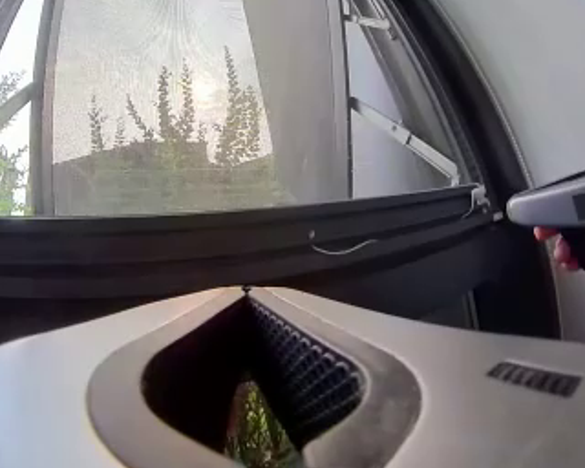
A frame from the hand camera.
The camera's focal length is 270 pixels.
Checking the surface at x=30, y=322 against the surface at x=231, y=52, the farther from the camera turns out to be the surface at x=231, y=52.
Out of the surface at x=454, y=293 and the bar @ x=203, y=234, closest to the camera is the bar @ x=203, y=234.
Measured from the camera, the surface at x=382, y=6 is 44 centimetres away.
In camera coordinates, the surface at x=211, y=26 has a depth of 46 centimetres.
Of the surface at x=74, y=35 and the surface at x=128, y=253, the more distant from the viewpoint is the surface at x=74, y=35.
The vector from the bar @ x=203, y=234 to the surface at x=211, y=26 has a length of 51 centimetres.
